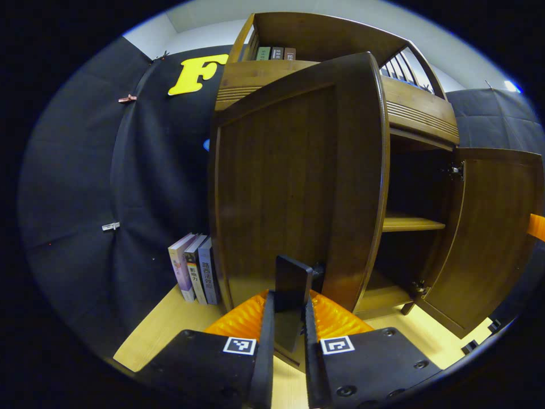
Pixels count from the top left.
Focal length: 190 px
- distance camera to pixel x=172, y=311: 441 millimeters
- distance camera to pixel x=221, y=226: 329 millimeters
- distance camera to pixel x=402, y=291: 406 millimeters
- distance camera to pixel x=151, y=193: 720 millimeters
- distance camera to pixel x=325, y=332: 65 millimeters
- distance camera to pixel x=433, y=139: 254 millimeters
